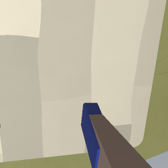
Prompt: What is the depth separation between the surface at column 137, row 6 and the surface at column 56, row 165, the farther of the two in cm? Round it. Format: JSON
Response: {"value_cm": 4}

Prompt: What is the depth separation between the surface at column 88, row 15 and the surface at column 153, row 59, the farther of the two in cm? Round it. Format: JSON
Response: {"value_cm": 4}

Prompt: Between the surface at column 25, row 72 and the surface at column 60, row 15, how far is it in cm? Round it. Format: JSON
Response: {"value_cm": 7}

Prompt: Where along the depth axis is the surface at column 60, row 15, counting from the camera in cm? Round it. Format: JSON
Response: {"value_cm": 23}

Prompt: From this vantage point, how far off is the surface at column 25, row 72 in cm? Round it. Format: JSON
Response: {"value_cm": 23}

